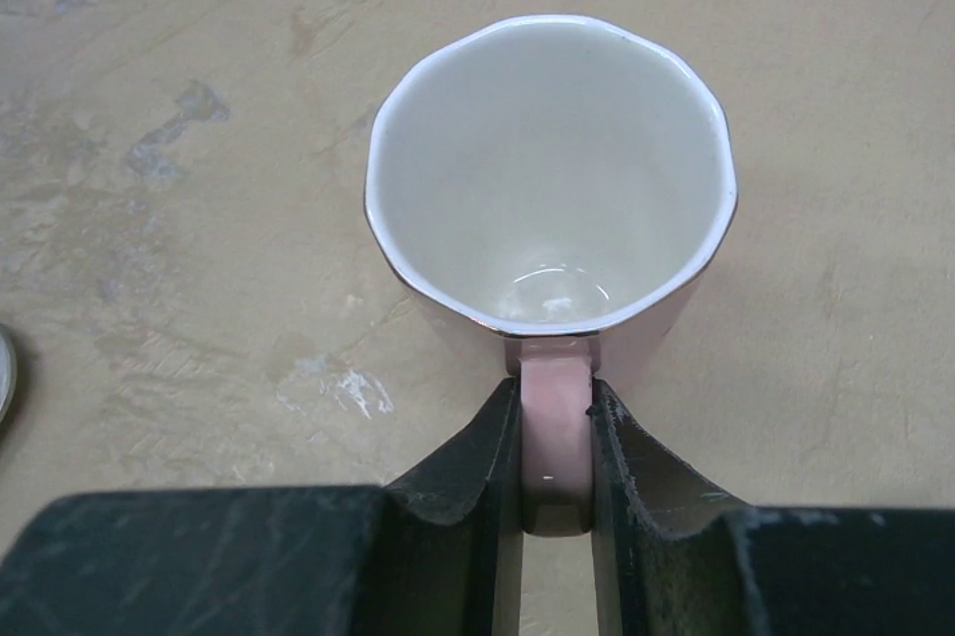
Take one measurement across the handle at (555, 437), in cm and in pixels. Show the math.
Actual size ≈ 3.8 cm
Opposite edges: (555, 350), (557, 536)
Size in pixels = √((557 − 555)² + (536 − 350)²) = 186 px
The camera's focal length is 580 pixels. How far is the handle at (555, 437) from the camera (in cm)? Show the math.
Depth = focal length × actual size / size in pixels = 580 × 3.8 / 186 = 11.8 cm
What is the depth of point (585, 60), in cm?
14.5
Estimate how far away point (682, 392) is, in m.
0.22
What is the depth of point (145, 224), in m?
0.26
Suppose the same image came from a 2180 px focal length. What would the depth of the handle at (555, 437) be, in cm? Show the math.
Depth = focal length × actual size / size in pixels = 2180 × 3.8 / 186 = 44.5 cm
